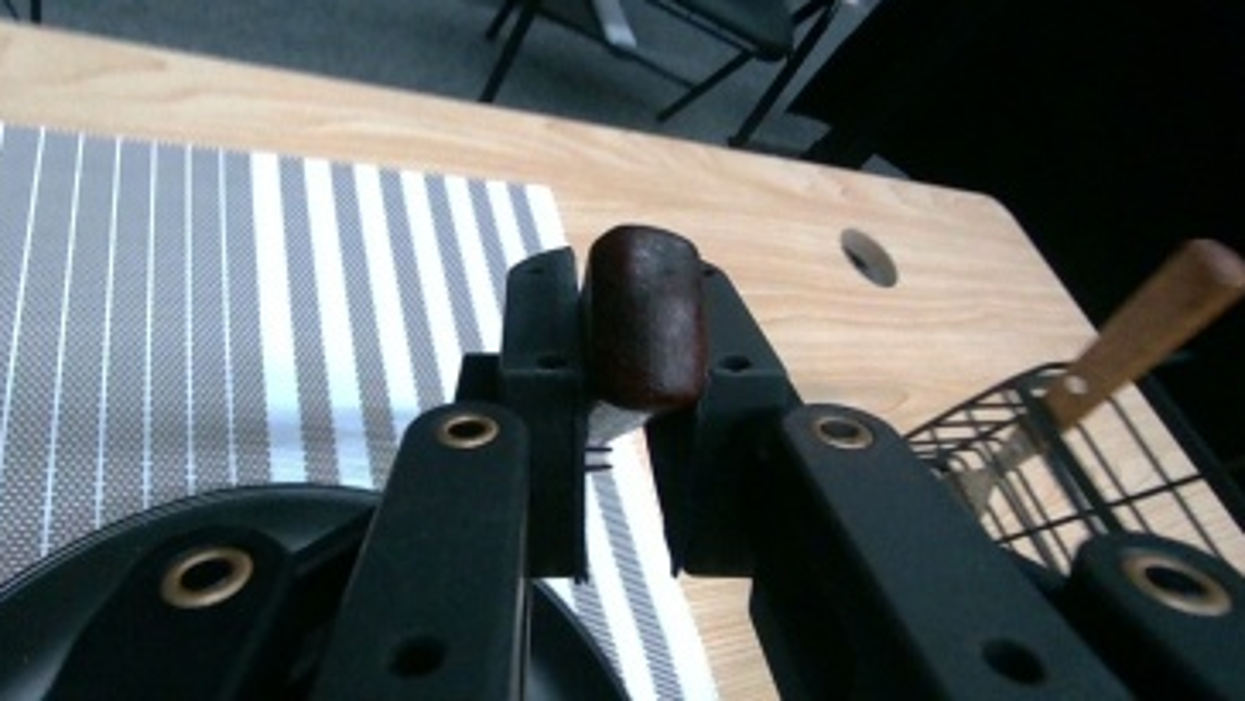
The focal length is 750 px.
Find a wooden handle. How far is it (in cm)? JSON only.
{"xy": [1209, 278], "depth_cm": 19.3}
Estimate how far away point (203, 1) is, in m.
1.247
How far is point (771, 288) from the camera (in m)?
0.433
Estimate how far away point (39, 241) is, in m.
0.257
